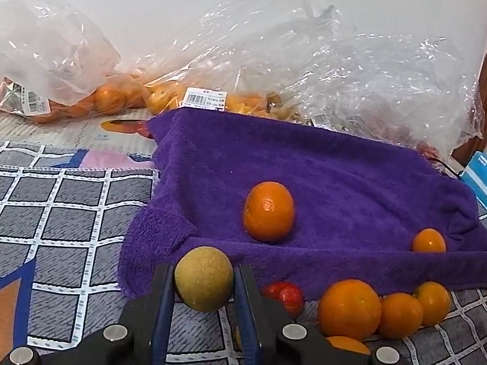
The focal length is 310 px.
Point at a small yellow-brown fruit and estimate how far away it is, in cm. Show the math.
Position in the image: (203, 273)
Edge pixels: (203, 246), (203, 311)
Size in the image = 311 - 246 = 65 px
True size ≈ 2.5 cm
Distance = focal length * true size / size in the image = 310 * 2.5 / 65 = 11.9 cm
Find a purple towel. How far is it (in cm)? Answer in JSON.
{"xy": [363, 195], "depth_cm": 30.0}
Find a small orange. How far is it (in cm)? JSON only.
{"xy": [349, 307], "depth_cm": 15.4}
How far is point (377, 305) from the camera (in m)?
0.157
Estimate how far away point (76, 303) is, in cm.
15.9
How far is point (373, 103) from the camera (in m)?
0.354
